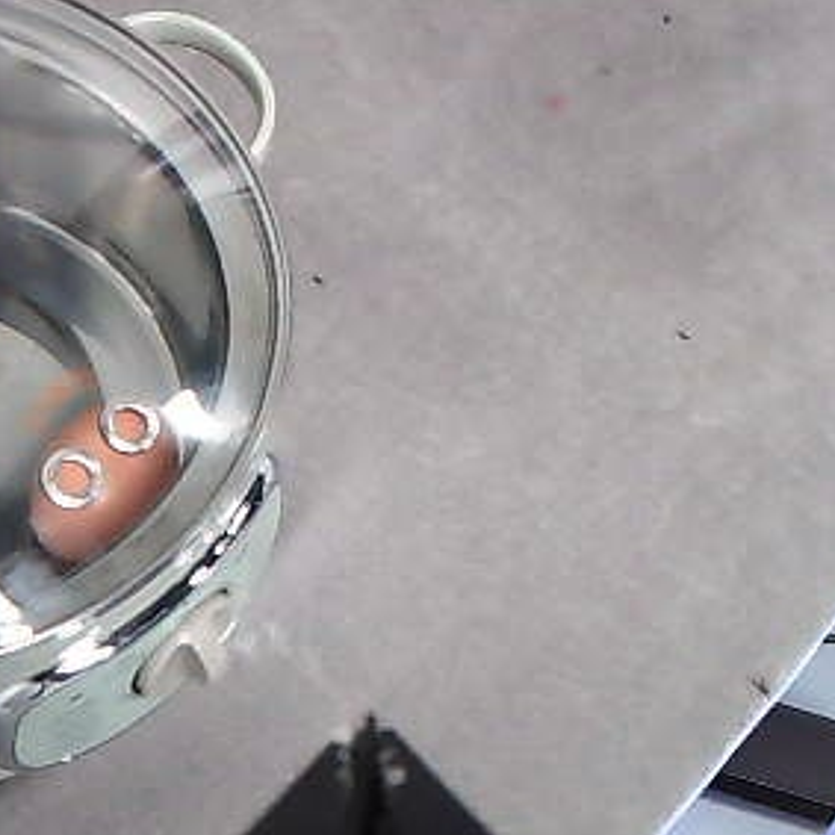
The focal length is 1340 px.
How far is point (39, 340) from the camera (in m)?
0.472
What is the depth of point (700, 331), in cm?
60.6
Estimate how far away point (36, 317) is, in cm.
47.1
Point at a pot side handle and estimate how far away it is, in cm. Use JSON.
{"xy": [172, 30], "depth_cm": 45.8}
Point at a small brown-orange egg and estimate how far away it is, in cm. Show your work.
Pixel: (113, 461)
Opposite edges: (40, 536), (159, 417)
Size in the image = sqrt((159 - 40)^2 + (536 - 417)^2) = 168 px
True size ≈ 5.1 cm
Distance from the camera = focal length * true size / size in the image = 1340 * 5.1 / 168 = 40.7 cm
